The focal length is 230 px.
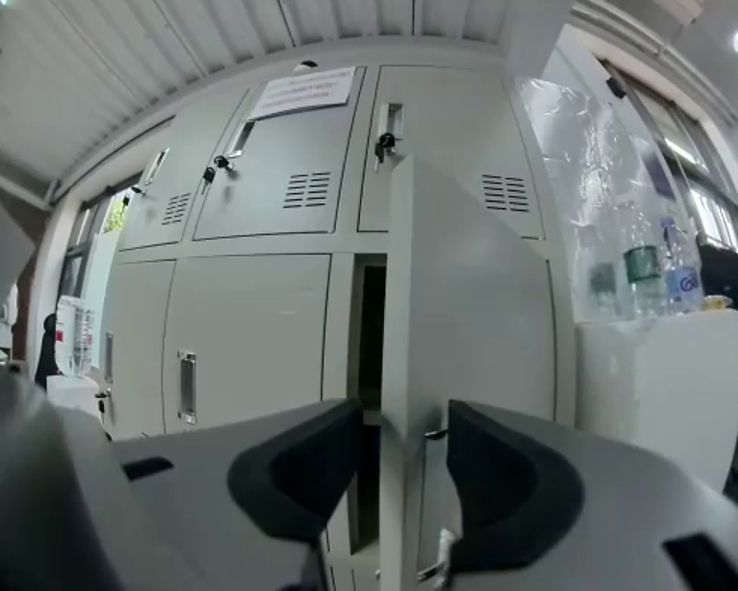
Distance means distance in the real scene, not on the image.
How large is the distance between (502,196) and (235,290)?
40.1 cm

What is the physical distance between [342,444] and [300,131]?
45.2cm

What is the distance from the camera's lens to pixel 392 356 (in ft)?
0.341

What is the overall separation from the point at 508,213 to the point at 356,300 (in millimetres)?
240

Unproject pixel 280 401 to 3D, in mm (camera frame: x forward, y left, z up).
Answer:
(268, 113, -132)

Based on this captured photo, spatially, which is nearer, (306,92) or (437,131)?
(437,131)

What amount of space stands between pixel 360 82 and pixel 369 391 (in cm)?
55.2

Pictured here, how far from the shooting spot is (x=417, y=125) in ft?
1.033

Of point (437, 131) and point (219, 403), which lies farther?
point (437, 131)

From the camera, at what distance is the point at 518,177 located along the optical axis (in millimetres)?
273

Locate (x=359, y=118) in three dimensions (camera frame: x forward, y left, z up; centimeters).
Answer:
(33.5, 2.6, 30.5)

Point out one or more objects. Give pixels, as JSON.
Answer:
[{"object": "door", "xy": [482, 294]}]

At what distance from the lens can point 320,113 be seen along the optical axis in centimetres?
35.2

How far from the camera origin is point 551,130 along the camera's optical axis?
33.8cm

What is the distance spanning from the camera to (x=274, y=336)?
0.285 meters

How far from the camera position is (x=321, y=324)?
0.278 metres

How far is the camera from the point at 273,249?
1.012 ft

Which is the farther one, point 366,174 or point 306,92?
point 306,92
